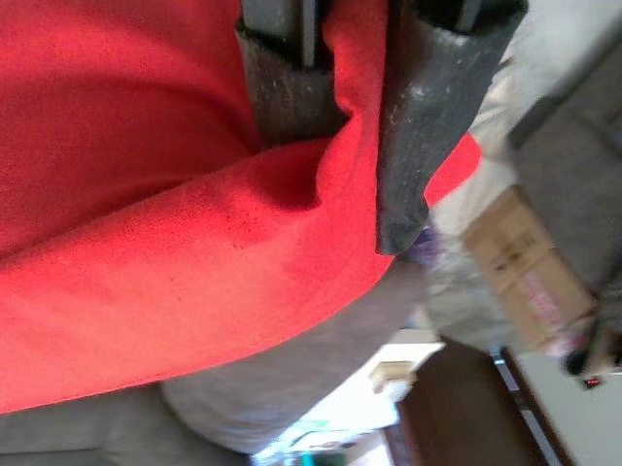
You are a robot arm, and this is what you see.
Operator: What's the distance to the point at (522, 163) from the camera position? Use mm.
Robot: 918 mm
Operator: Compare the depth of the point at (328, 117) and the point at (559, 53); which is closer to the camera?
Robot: The point at (328, 117)
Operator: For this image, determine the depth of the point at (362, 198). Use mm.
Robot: 64 mm
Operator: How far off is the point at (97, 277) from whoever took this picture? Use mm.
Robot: 73 mm
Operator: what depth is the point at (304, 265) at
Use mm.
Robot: 68 mm
